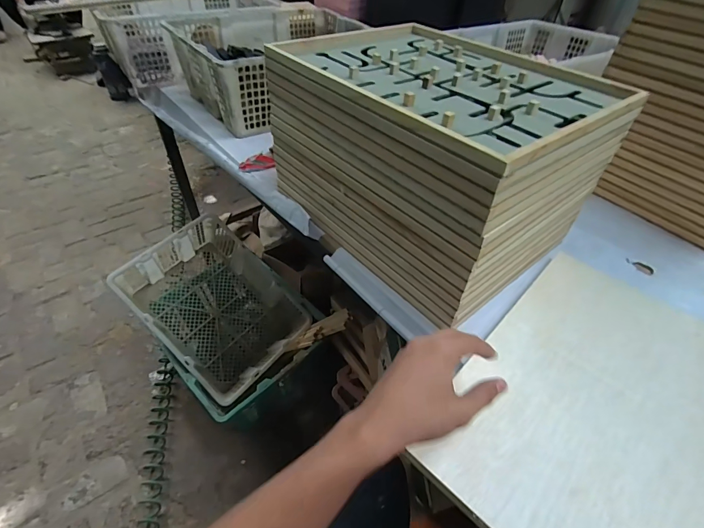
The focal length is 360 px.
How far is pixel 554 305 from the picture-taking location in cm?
47.7

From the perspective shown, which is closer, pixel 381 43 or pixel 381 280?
pixel 381 280

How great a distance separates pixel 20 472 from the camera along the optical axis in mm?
1019

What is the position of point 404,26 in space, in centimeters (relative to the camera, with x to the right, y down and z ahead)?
(9.4, -42.6, 65.5)

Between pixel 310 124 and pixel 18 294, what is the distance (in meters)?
1.667

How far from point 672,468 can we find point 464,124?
0.387 meters

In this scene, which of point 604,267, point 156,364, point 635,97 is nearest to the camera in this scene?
point 635,97

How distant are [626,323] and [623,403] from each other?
0.113 m

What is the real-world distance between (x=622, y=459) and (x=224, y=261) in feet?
3.909

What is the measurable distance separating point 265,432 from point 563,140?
105.5 centimetres

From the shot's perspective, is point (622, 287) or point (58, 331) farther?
point (58, 331)

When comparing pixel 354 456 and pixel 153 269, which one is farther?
pixel 153 269

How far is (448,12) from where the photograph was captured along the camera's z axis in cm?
104.2

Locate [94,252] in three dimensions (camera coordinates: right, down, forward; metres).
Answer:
(-1.199, -0.054, 1.697)

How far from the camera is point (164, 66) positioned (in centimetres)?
100.3

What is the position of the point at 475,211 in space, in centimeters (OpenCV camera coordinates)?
(11.6, -4.9, 34.3)

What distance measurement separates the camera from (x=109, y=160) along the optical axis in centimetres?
226.1

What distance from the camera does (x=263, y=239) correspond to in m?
1.451

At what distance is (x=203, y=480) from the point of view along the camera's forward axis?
1.008 metres

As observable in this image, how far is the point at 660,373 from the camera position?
414 millimetres

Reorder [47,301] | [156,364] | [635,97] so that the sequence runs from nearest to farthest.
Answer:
[635,97]
[156,364]
[47,301]

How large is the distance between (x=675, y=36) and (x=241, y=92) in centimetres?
75.6

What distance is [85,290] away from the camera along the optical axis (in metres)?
1.496
